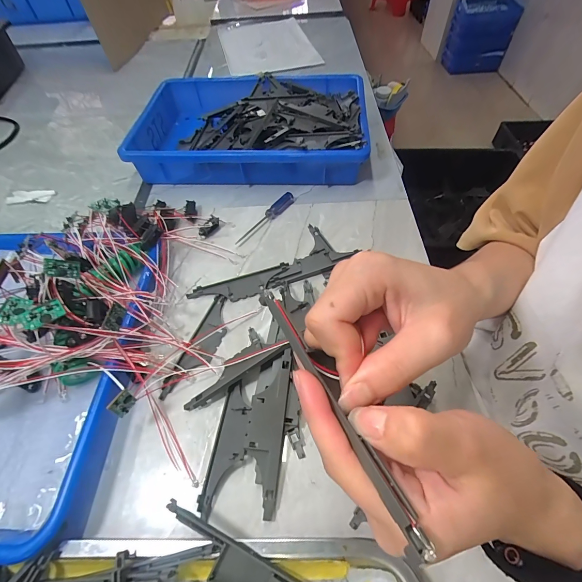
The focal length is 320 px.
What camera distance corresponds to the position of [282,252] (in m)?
0.413

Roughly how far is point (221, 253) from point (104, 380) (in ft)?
0.653

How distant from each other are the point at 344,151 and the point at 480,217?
0.205 meters

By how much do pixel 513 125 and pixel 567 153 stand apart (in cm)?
207.8

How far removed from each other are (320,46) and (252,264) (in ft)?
2.232

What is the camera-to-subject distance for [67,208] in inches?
19.30

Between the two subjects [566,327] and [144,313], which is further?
[144,313]

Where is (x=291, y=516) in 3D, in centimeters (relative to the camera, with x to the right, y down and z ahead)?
(0.0, 18.4, 25.8)

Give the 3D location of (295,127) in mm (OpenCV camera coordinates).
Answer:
(7, -256, 493)

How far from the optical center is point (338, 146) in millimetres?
451

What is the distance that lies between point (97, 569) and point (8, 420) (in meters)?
0.163

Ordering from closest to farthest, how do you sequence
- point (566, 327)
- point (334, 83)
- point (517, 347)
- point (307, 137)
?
point (566, 327) → point (517, 347) → point (307, 137) → point (334, 83)

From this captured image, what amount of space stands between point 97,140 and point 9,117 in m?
0.221

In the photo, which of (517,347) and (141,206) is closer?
(517,347)

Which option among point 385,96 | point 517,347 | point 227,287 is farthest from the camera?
point 385,96

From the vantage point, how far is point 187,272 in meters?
0.399

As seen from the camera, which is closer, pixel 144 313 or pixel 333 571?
pixel 333 571

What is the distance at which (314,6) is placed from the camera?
1106 millimetres

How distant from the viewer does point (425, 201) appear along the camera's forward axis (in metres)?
1.238

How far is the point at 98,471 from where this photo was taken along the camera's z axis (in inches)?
11.11

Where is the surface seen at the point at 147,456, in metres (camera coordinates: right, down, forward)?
(-0.132, 0.152, 0.289)

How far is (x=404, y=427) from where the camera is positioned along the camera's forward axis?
0.391ft

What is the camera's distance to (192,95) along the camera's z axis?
60.7cm
